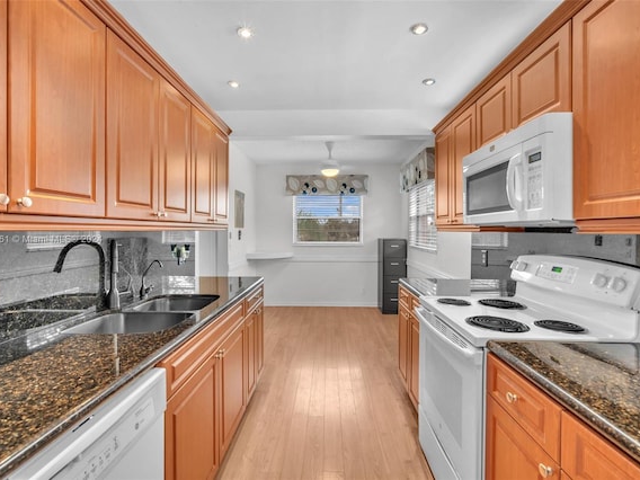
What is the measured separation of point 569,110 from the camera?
137 centimetres

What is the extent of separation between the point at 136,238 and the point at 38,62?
1.52m

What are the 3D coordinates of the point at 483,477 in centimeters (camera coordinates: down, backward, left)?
(98, -135, -67)

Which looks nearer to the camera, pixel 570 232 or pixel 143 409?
pixel 143 409

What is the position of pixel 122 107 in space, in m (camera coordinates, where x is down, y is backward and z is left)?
(-0.57, -1.41, 0.86)

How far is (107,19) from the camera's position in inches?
51.1

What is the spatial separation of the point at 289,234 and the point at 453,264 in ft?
10.4

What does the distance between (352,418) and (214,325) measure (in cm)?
138

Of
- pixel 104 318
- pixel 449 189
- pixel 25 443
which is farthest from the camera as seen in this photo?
pixel 449 189

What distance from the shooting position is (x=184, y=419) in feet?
4.35

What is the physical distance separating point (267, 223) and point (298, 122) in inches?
118

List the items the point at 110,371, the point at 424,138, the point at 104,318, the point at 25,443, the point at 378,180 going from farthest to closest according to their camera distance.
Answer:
the point at 378,180
the point at 424,138
the point at 104,318
the point at 110,371
the point at 25,443

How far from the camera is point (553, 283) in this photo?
1711 mm

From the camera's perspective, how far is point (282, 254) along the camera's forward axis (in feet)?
18.6

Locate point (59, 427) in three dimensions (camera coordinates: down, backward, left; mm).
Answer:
(408, -712, 568)

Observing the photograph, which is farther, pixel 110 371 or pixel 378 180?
pixel 378 180

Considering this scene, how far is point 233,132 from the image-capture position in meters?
3.24

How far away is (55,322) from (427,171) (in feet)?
12.1

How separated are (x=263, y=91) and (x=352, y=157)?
2.66 meters

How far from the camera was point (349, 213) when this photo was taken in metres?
6.01

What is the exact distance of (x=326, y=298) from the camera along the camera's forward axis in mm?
5977

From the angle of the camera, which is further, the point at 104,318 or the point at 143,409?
the point at 104,318

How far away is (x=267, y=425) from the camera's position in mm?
2340
